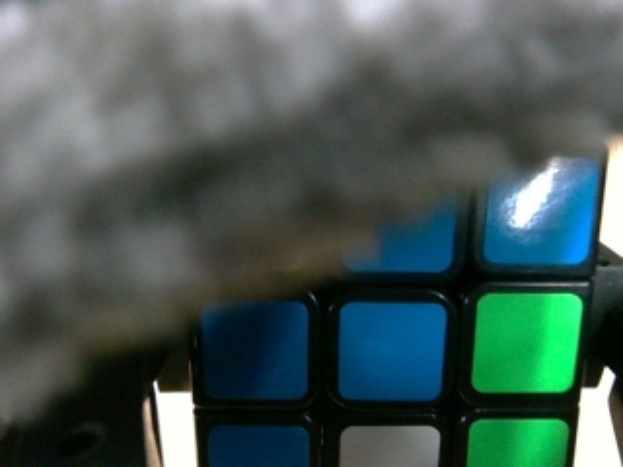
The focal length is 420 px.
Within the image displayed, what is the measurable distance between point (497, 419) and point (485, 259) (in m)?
0.027

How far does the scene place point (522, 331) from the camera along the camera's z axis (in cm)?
6.5

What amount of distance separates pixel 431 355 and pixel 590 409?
0.112m

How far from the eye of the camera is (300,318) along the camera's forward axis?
0.068 meters

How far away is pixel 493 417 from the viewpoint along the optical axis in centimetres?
6.7

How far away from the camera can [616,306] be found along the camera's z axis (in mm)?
72

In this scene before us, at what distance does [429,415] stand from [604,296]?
0.037 m

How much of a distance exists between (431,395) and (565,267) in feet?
0.098

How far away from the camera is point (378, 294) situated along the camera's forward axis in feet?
0.218

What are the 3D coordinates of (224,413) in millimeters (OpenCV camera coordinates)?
(-15, 30, 72)

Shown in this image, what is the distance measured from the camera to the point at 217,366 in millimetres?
70

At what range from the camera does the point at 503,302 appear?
0.215 feet

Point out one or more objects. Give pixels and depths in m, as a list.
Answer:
- cube (392, 341): 0.067 m

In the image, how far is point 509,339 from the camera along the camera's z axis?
66mm

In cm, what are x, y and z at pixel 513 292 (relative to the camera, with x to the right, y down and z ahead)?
(3.2, 0.9, 6.5)
